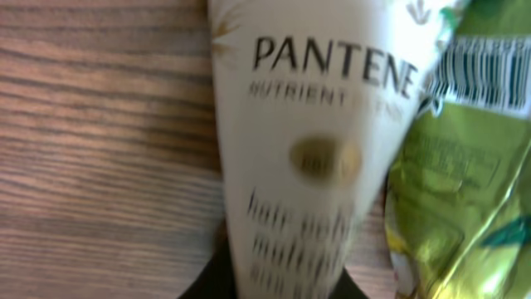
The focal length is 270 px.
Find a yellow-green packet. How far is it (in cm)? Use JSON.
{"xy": [458, 206], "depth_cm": 8.8}
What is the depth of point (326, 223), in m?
0.06
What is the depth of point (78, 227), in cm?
12.2
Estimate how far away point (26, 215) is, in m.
0.12
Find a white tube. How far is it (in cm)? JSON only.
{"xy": [323, 62], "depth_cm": 6.0}
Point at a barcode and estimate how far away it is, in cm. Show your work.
Pixel: (479, 75)
Opposite edges: (478, 38), (478, 107)
Span in the image = 107 - 38 = 69 px
Actual span ≈ 2.0 cm
Depth = focal length · actual span / span in the image = 270 · 2.0 / 69 = 7.8 cm
